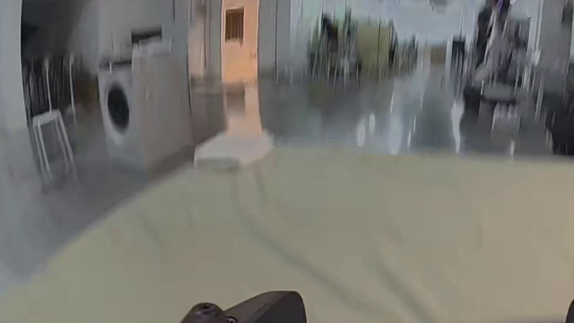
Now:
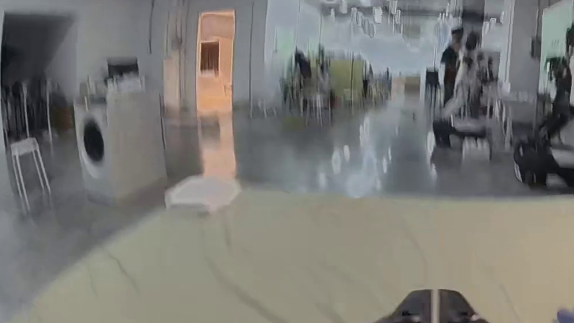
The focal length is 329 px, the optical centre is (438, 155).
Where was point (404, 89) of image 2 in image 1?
[430, 59]
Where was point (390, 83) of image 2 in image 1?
[416, 52]
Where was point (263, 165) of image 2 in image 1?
[289, 132]
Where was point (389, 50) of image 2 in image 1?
[416, 17]
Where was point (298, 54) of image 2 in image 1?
[324, 19]
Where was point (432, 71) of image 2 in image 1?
[458, 40]
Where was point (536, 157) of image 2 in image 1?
[568, 126]
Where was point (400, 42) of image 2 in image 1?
[427, 8]
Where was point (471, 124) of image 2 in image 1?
[501, 91]
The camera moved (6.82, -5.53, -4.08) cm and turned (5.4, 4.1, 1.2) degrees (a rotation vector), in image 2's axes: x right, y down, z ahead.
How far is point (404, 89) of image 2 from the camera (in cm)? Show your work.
Match in image 1: (430, 59)
Lens distortion: small
With the camera's turn undone = (430, 59) rotated by (-5.4, -4.1, -1.2) degrees = (405, 92)
Disparity in y = 92 - 89 = 3 px, too small to triangulate
Depth by eye ~ 730.4 cm
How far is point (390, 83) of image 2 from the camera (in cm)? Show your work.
Match in image 1: (416, 52)
Lens distortion: small
With the camera's turn undone = (416, 52) rotated by (-5.4, -4.1, -1.2) degrees = (391, 85)
Disparity in y = 85 - 83 = 2 px, too small to triangulate
Depth by eye ~ 723.9 cm
